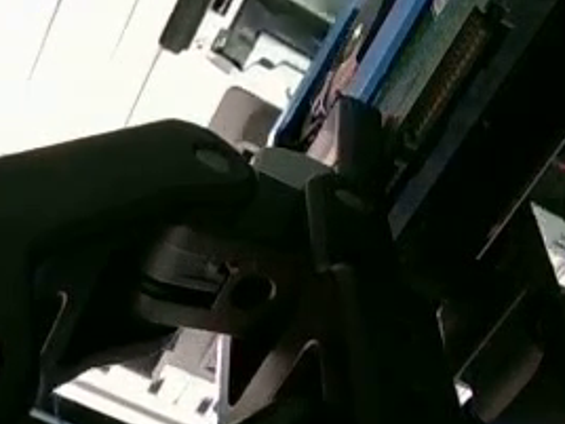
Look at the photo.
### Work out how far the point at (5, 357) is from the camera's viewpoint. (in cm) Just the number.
7.3

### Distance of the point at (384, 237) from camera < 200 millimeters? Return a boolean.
true

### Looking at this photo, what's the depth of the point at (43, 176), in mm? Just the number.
95

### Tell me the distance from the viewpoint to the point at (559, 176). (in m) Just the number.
0.348

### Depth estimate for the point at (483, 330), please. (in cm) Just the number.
12.9

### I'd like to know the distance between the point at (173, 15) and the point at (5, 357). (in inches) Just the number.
10.4

